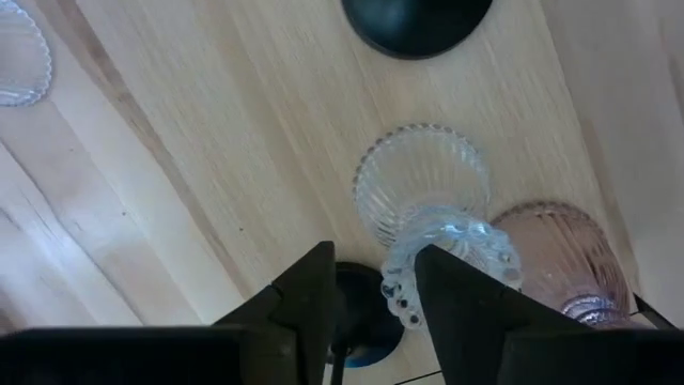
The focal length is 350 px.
- How far away along the pointing direction is the black holder @ (412,28) from the gripper fingertips?
A. 0.125 meters
B. 0.227 meters
C. 0.069 meters
- C
- In the wrist cam view, is the black holder @ (412,28) up or down from where the gripper points, and by how much?
A. up 0.072 meters
B. down 0.072 meters
- A
- Relative to where the hand is now, is the black holder @ (412,28) left or right?
A. right
B. left
- A
